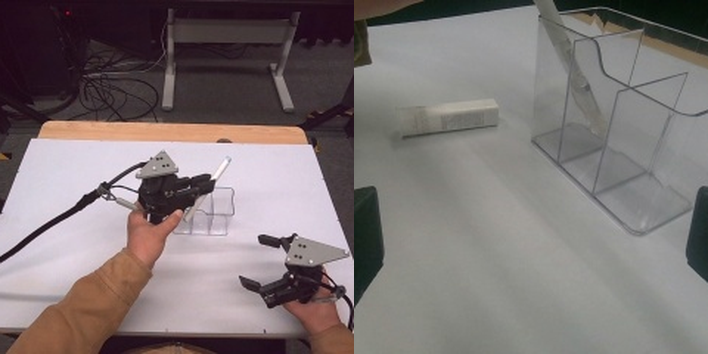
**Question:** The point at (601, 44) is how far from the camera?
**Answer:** 21.2 cm.

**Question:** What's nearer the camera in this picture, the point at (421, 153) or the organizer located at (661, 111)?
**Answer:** The organizer located at (661, 111).

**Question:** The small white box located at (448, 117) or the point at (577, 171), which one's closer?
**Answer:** The point at (577, 171).

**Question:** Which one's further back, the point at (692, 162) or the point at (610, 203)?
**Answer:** The point at (610, 203).

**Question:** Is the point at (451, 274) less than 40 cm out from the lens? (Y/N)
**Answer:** Y.

